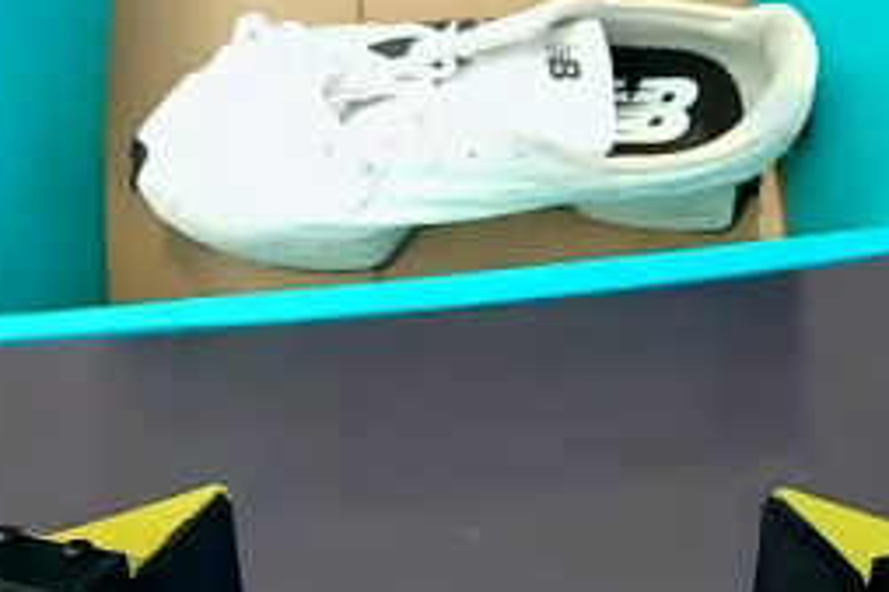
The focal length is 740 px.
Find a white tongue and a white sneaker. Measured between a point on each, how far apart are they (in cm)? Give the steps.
White tongue: at (547, 89), depth ≈ 25.8 cm
White sneaker: at (316, 145), depth ≈ 26.8 cm
Gap in the image plane ≈ 8.7 cm
Depth gap = 26.8 - 25.8 = 1.0 cm
Distance = √(gap in the image plane² + depth gap²) = √(8.7² + 1.0²) = 8.8 cm
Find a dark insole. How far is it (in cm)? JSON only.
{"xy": [673, 92], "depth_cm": 31.6}
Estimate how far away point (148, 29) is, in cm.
35.6
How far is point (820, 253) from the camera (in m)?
0.223
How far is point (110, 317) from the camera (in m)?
0.208
